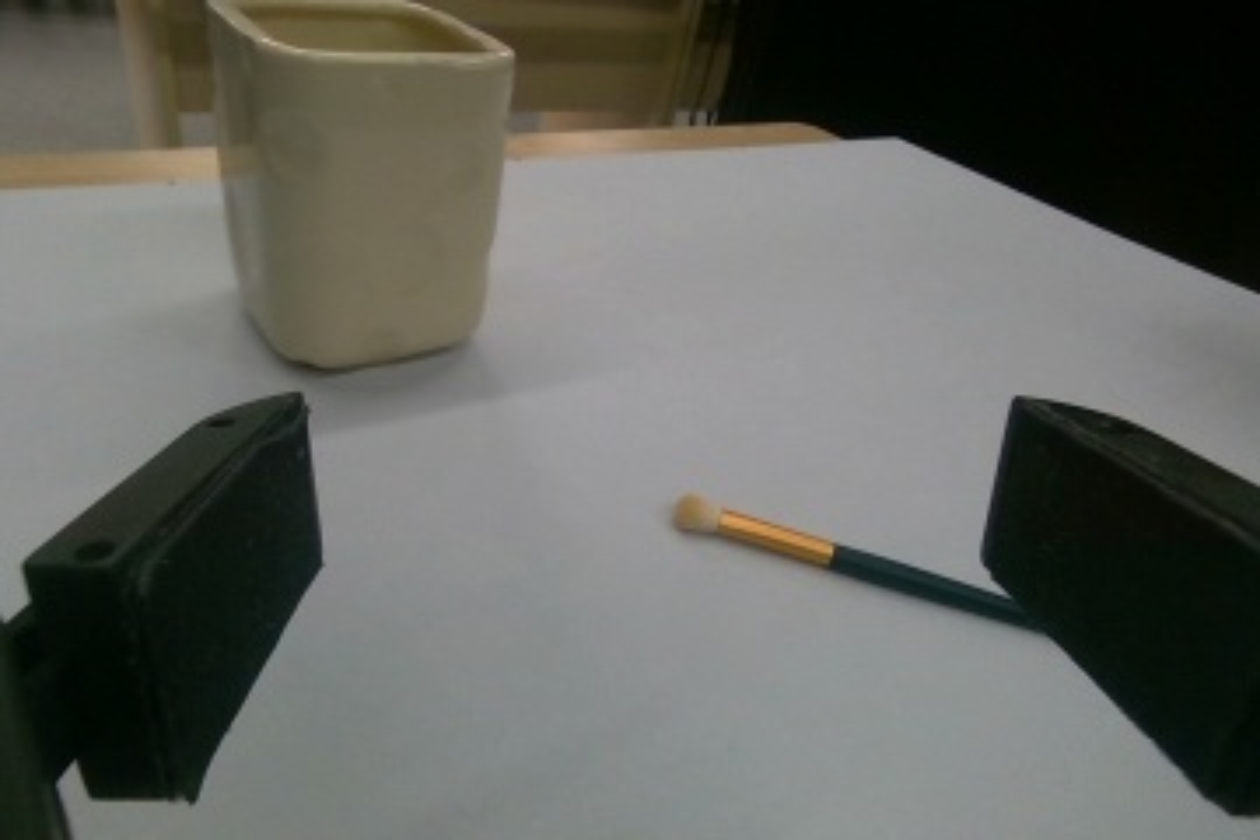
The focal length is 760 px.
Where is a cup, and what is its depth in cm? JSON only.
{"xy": [365, 85], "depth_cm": 21.1}
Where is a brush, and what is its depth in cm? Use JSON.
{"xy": [701, 516], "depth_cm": 23.6}
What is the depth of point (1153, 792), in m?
0.192
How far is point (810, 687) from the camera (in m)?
0.200
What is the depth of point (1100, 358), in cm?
39.1
